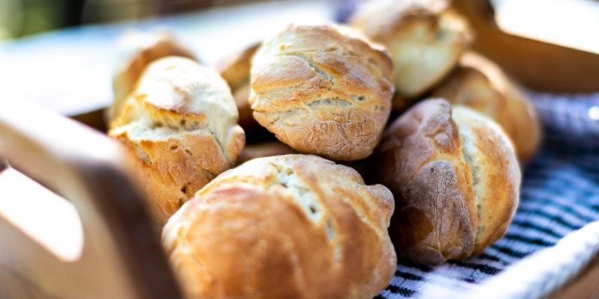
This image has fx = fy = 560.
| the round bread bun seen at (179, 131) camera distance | 28 cm |
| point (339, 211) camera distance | 25 cm |
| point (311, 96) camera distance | 28 cm |
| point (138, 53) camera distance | 39 cm |
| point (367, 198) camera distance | 26 cm |
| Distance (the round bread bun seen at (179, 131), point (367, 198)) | 10 cm |
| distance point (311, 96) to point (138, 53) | 16 cm |
